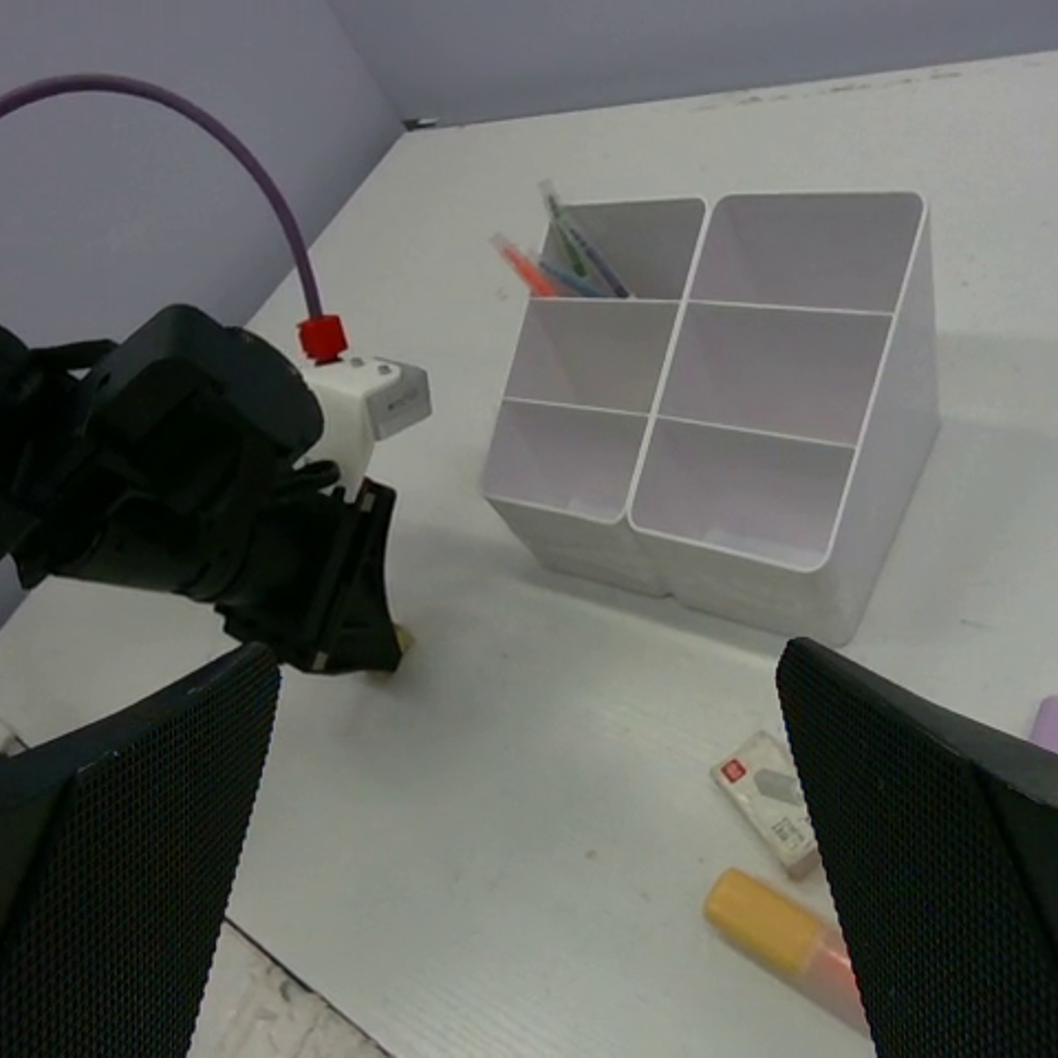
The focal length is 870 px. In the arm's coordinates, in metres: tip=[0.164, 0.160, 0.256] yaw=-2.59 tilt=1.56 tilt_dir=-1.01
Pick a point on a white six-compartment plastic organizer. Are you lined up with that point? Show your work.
White six-compartment plastic organizer: pixel (746, 567)
Where the gripper would land if lowered vertically: (812, 953)
Offset right in the picture ~ 0.010 m (measured in the arm's xy plane; from this camera angle, the point appears left of the landing spot)
Offset up in the picture ~ 0.140 m
Picture right, in the arm's axes = (cos(yaw), sin(yaw)) = (cos(-2.59), sin(-2.59)) = (-0.852, -0.524)
Picture up, in the arm's axes = (-sin(yaw), cos(yaw)) = (0.524, -0.852)
Move = offset right * picture right + offset up * picture up = 0.010 * (-0.852, -0.524) + 0.140 * (0.524, -0.852) = (0.065, -0.125) m
Goal = tip + move = (0.164, 0.160) + (0.065, -0.125) = (0.229, 0.035) m
Length of the move = sqrt(0.065**2 + (-0.125)**2) = 0.141 m
Lined up (within 0.02 m)? 0.141 >= 0.02, so no
